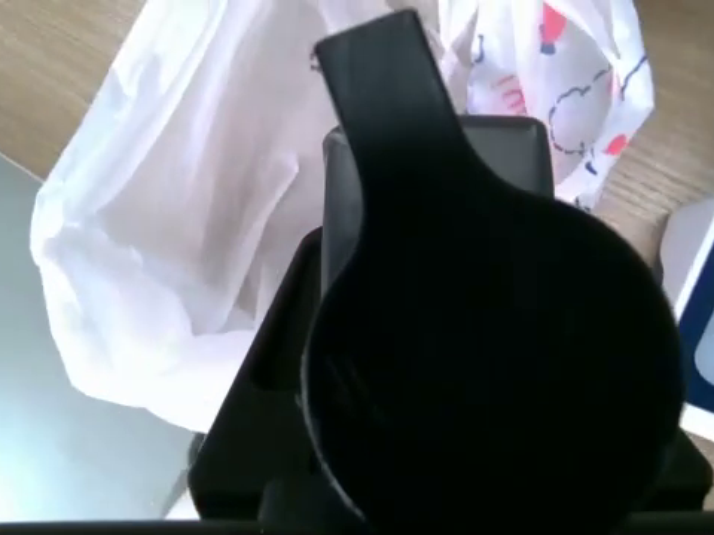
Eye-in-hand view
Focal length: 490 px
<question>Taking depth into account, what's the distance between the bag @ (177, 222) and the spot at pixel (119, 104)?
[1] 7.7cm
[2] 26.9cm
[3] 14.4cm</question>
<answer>1</answer>
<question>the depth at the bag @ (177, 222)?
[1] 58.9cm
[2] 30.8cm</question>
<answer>2</answer>
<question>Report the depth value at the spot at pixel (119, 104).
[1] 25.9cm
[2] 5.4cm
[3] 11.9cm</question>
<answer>1</answer>
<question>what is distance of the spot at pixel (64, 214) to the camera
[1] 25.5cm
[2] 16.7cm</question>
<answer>1</answer>
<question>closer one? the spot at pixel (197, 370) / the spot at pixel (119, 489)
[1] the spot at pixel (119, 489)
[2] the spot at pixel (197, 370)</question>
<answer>2</answer>
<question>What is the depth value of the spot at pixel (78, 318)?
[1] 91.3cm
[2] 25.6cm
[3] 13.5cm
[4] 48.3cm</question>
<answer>2</answer>
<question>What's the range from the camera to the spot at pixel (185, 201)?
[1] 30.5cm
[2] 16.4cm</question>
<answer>1</answer>
